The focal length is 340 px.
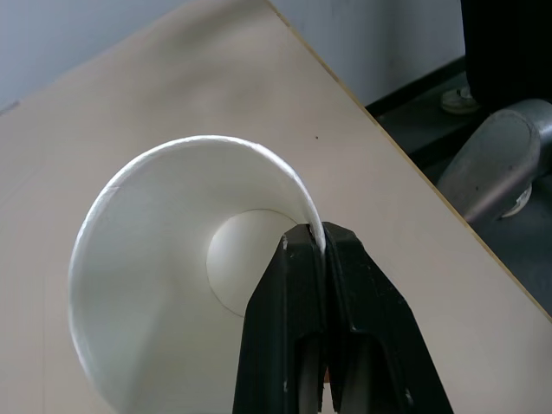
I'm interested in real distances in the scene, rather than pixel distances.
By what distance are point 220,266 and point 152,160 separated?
2.71 inches

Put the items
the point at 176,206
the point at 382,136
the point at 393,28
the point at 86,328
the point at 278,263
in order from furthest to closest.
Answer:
the point at 393,28, the point at 382,136, the point at 176,206, the point at 86,328, the point at 278,263

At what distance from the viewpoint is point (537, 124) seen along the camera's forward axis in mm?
438

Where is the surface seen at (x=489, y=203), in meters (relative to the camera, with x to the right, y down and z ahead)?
(0.357, -0.005, 0.567)

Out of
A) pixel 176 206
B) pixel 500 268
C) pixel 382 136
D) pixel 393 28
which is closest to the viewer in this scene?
pixel 176 206

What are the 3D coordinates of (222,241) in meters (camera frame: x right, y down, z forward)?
(-0.024, 0.015, 0.152)

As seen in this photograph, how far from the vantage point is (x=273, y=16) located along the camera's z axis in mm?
436

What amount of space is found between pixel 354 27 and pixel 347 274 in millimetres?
956

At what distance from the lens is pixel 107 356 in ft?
0.308

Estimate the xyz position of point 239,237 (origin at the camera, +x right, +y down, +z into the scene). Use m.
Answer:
(-0.016, 0.013, 0.150)

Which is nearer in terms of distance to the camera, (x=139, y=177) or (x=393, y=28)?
(x=139, y=177)

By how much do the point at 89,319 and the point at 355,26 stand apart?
959 mm

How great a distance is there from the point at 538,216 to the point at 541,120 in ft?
2.101

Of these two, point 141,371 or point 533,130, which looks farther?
point 533,130

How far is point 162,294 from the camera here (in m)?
0.126

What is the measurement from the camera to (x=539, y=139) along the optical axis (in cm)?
43.9

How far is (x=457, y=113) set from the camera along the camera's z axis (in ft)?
3.510

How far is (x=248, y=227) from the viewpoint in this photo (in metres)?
0.150

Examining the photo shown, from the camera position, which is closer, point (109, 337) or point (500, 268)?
point (109, 337)

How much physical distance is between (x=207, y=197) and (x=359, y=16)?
0.901m

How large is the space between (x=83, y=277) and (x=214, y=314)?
58mm

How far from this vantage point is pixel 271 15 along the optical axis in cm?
43.7

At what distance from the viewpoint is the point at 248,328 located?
0.063 m
